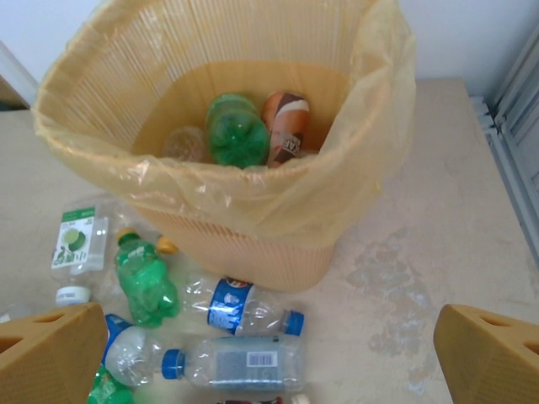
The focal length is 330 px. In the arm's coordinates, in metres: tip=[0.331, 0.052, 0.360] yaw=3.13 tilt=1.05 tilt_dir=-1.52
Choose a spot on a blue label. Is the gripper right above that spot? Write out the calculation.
Blue label: pixel (225, 313)
Spot straight below the gripper: (305, 393)
Offset right in the picture ≈ -0.090 m
Offset up in the picture ≈ 0.081 m
Picture right, in the arm's axes = (cos(yaw), sin(yaw)) = (cos(3.13), sin(3.13)) = (-1.000, 0.012)
Picture up, in the arm's axes = (-sin(yaw), cos(yaw)) = (-0.012, -1.000)
Move = offset right * picture right + offset up * picture up = -0.090 * (-1.000, 0.012) + 0.081 * (-0.012, -1.000) = (0.089, -0.082) m
Target = tip + move = (0.331, 0.052) + (0.089, -0.082) = (0.420, -0.030) m
Distance to move = sqrt(0.089^2 + (-0.082)^2) = 0.121 m
Lined up (within 0.02 m)? 0.121 >= 0.02, so no
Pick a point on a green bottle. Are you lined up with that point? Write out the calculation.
Green bottle: pixel (148, 288)
Spot straight below the gripper: (305, 393)
Offset right in the picture ≈ -0.187 m
Offset up in the picture ≈ 0.111 m
Picture right, in the arm's axes = (cos(yaw), sin(yaw)) = (cos(3.13), sin(3.13)) = (-1.000, 0.012)
Picture up, in the arm's axes = (-sin(yaw), cos(yaw)) = (-0.012, -1.000)
Move = offset right * picture right + offset up * picture up = -0.187 * (-1.000, 0.012) + 0.111 * (-0.012, -1.000) = (0.186, -0.113) m
Target = tip + move = (0.331, 0.052) + (0.186, -0.113) = (0.517, -0.061) m
Distance to move = sqrt(0.186^2 + (-0.113)^2) = 0.218 m
Lined up (within 0.02 m)? 0.218 >= 0.02, so no
